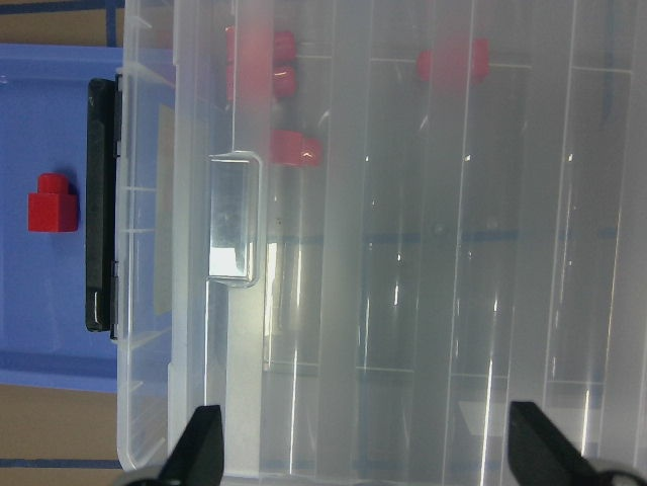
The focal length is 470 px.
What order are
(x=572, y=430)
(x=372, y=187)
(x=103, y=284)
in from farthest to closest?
(x=103, y=284)
(x=572, y=430)
(x=372, y=187)

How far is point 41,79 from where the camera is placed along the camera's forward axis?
46.6cm

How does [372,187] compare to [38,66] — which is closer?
[372,187]

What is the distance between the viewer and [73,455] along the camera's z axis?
496 millimetres

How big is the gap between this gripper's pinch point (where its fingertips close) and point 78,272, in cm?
41.8

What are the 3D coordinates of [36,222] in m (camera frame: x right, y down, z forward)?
(-0.276, -0.022, 0.446)

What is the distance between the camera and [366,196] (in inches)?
8.70

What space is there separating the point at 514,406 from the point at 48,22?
1.733 ft

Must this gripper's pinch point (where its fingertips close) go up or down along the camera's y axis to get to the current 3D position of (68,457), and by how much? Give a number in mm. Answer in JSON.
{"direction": "down", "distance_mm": 168}

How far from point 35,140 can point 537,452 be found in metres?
0.520

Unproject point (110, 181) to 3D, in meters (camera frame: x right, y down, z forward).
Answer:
(-0.152, -0.044, 0.330)

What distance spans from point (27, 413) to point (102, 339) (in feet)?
0.385

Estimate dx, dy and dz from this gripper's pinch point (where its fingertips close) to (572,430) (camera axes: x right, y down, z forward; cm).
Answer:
(13.0, 5.0, 11.0)

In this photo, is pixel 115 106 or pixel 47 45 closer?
pixel 115 106

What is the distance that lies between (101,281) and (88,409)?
9.26 inches

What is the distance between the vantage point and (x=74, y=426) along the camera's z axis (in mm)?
493

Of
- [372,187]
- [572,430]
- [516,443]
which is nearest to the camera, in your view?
[516,443]

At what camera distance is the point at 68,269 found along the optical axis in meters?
0.481

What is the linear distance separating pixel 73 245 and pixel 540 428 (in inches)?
18.75

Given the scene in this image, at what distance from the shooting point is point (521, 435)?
13.5cm

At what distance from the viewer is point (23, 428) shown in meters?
0.496

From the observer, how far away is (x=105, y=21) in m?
0.455

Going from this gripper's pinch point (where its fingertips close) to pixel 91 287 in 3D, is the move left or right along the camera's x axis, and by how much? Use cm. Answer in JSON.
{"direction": "left", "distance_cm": 17.8}

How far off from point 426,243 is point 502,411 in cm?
12.3

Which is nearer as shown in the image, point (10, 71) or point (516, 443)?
point (516, 443)

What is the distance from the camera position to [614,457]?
0.886 feet

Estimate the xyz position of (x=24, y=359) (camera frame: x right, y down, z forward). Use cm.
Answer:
(-31.1, 11.9, 48.2)
